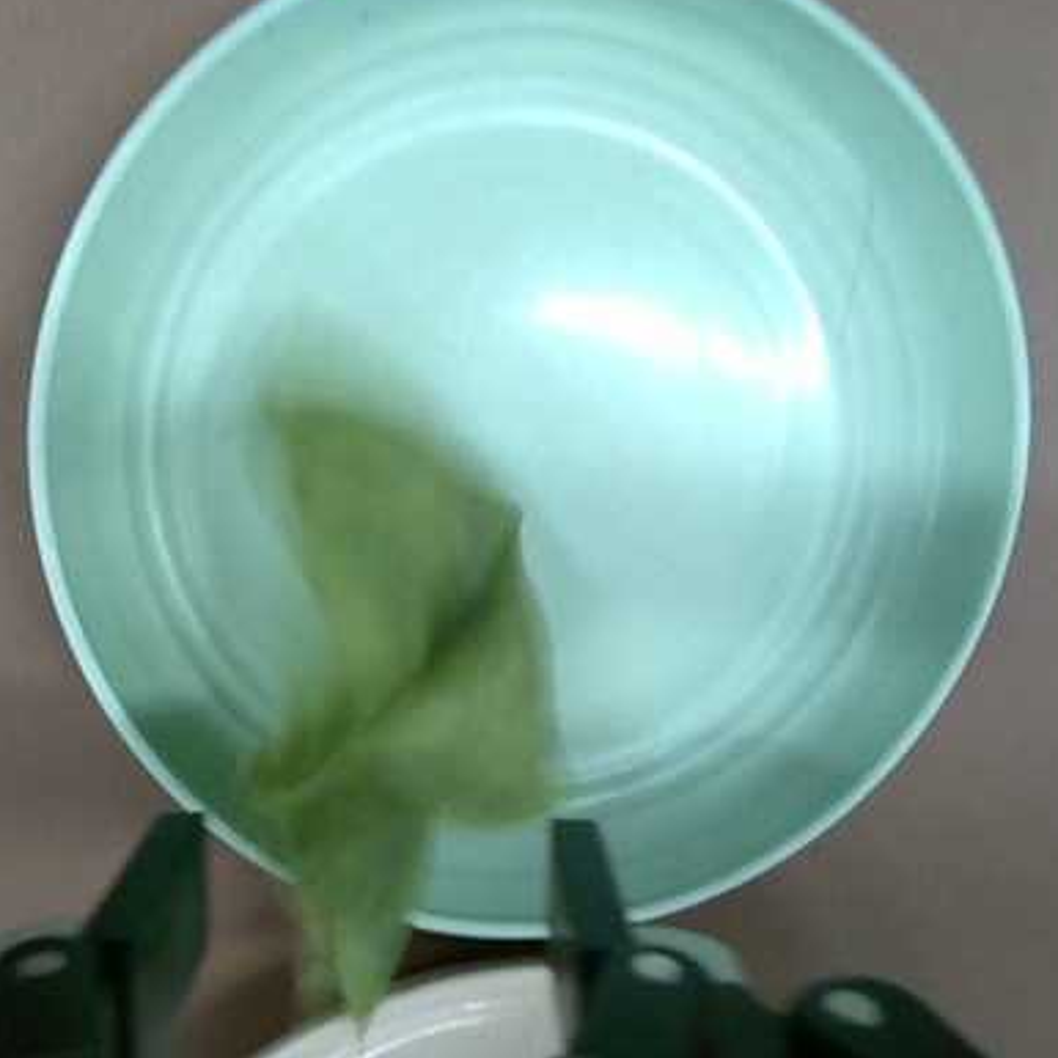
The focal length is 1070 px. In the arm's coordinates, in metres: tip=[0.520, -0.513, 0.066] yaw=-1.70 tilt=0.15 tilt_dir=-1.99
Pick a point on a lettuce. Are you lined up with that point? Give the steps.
Lettuce: at (397, 688)
Spot straight below the gripper: (361, 817)
Offset right in the image ≈ 0.007 m
Offset up in the image ≈ 0.021 m
Image right, in the arm's axes = (cos(yaw), sin(yaw)) = (cos(-1.70), sin(-1.70)) = (-0.129, -0.992)
Image up, in the arm's axes = (-sin(yaw), cos(yaw)) = (0.992, -0.129)
Move = offset right · image right + offset up · image up = 0.007 · (-0.129, -0.992) + 0.021 · (0.992, -0.129) = (0.020, -0.010) m
Goal = tip + move = (0.520, -0.513) + (0.020, -0.010) = (0.540, -0.523) m
Distance to move = √(0.020² + (-0.010)²) = 0.022 m
Lined up (within 0.02 m)? 0.022 ≥ 0.02, so no
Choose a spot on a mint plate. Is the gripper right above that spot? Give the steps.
Mint plate: at (927, 243)
Spot straight below the gripper: (361, 817)
Offset right in the image ≈ 0.115 m
Offset up in the image ≈ 0.105 m
Image right, in the arm's axes = (cos(yaw), sin(yaw)) = (cos(-1.70), sin(-1.70)) = (-0.129, -0.992)
Image up, in the arm's axes = (-sin(yaw), cos(yaw)) = (0.992, -0.129)
Move = offset right · image right + offset up · image up = 0.115 · (-0.129, -0.992) + 0.105 · (0.992, -0.129) = (0.089, -0.128) m
Goal = tip + move = (0.520, -0.513) + (0.089, -0.128) = (0.609, -0.641) m
Distance to move = √(0.089² + (-0.128)²) = 0.156 m
Lined up (within 0.02 m)? 0.156 ≥ 0.02, so no
